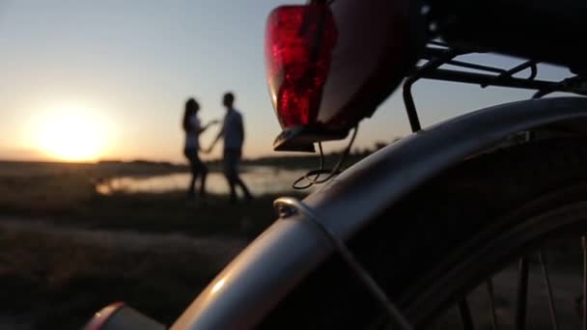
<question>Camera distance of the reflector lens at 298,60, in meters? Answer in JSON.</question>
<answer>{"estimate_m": 0.439}</answer>
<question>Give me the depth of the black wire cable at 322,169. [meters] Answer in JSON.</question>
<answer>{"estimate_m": 0.474}</answer>
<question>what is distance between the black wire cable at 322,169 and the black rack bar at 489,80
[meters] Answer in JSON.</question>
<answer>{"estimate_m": 0.114}</answer>
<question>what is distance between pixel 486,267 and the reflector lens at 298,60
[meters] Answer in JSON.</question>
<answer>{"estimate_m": 0.155}</answer>
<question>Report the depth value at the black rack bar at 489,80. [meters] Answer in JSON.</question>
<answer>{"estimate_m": 0.473}</answer>
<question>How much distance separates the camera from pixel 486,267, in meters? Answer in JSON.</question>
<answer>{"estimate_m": 0.433}</answer>
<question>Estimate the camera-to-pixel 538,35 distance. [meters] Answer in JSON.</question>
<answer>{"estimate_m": 0.428}</answer>
